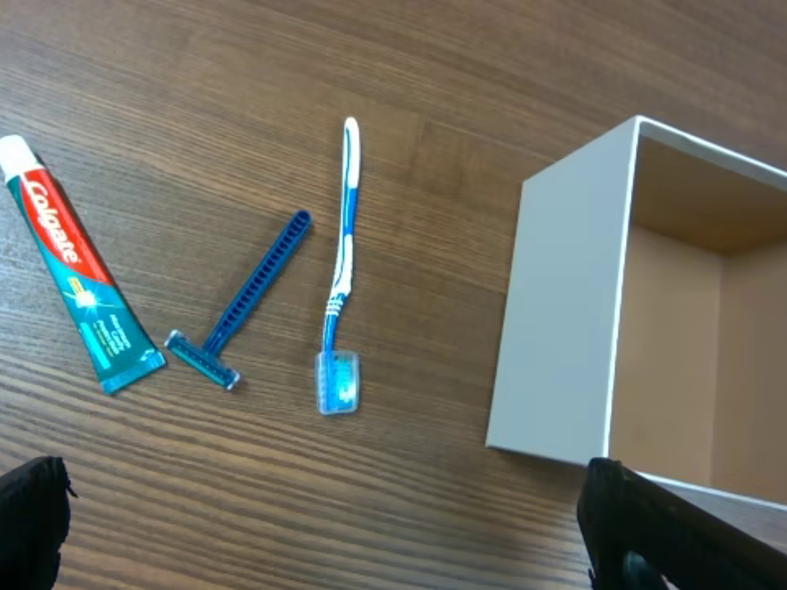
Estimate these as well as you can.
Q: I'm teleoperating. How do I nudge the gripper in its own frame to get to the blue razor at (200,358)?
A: 6.9 centimeters left / 8.7 centimeters down / 17.8 centimeters forward
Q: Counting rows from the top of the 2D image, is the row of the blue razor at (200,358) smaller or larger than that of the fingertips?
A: smaller
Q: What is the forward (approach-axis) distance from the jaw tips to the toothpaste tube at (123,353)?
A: 17.1 centimeters
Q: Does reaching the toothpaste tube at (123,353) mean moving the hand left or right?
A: left
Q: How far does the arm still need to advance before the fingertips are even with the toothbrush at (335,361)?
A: 19.5 centimeters
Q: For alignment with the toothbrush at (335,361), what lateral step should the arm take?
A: 0.5 centimeters right
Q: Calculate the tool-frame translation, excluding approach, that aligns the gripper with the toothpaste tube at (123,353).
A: 10.8 centimeters left / 8.0 centimeters down
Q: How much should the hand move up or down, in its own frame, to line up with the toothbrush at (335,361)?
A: 10.0 centimeters down
